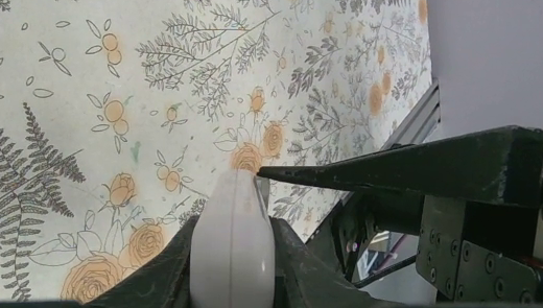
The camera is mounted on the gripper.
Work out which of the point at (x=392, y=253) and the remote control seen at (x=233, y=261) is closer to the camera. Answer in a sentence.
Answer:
Depth-wise, of the point at (x=392, y=253) and the remote control seen at (x=233, y=261), the nearer is the remote control seen at (x=233, y=261).
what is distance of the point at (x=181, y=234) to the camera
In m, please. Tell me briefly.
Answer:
The camera depth at the point at (x=181, y=234) is 0.126 meters.
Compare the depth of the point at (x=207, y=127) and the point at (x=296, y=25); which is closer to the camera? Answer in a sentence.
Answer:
The nearer to the camera, of the point at (x=207, y=127) and the point at (x=296, y=25), is the point at (x=207, y=127).
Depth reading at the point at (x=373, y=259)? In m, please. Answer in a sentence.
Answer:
From the viewpoint of this photo, the point at (x=373, y=259) is 0.566 meters away.
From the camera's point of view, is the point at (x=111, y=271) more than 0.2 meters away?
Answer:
Yes
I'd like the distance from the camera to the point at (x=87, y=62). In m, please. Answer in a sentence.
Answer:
The estimated depth of the point at (x=87, y=62) from the camera is 0.228 meters.
